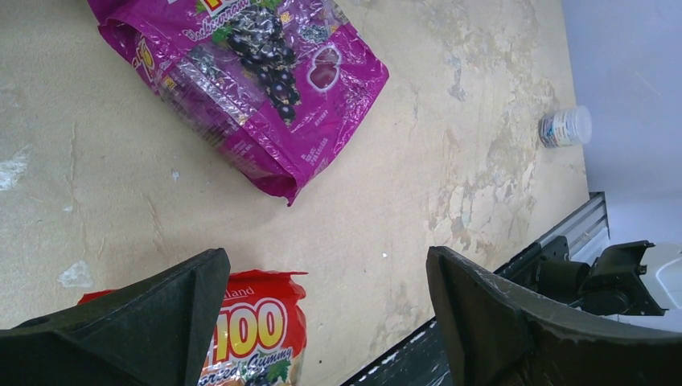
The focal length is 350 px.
Prompt: From the camera's viewpoint, is the gripper to the left of the red bag @ column 253, row 330? True or false?
Response: false

Prompt: Quick check: is the hand left or right of the purple bag @ column 249, row 88 in the frame?
Response: right

Prompt: Judging by the image, which way, down or up, should the red bag @ column 253, row 330 go to reach the purple bag @ column 249, row 88?
Response: up

